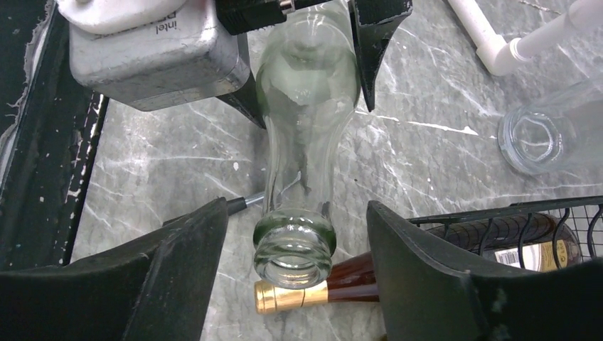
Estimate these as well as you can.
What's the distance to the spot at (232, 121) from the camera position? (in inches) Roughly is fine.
13
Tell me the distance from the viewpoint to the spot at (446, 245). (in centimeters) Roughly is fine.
9
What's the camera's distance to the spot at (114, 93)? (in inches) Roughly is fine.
3
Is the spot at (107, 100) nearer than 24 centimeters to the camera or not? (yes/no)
no
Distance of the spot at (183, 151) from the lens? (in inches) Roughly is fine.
12
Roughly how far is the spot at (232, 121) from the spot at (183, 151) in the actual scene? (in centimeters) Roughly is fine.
6
